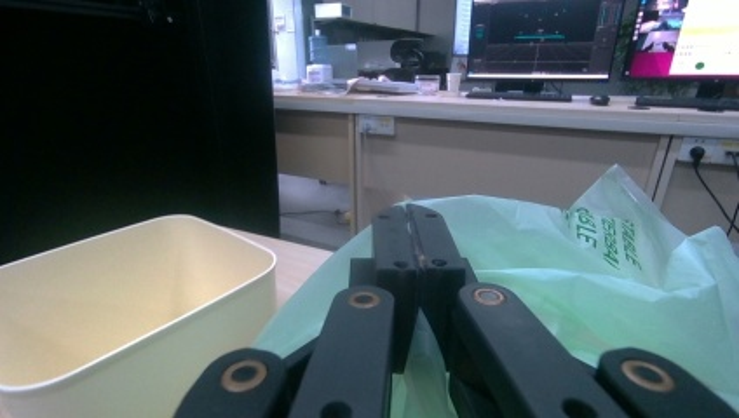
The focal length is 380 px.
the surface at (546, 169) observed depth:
5 feet
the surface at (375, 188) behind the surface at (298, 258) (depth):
4 feet
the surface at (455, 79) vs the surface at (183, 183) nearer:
the surface at (183, 183)
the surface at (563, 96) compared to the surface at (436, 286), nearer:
the surface at (436, 286)
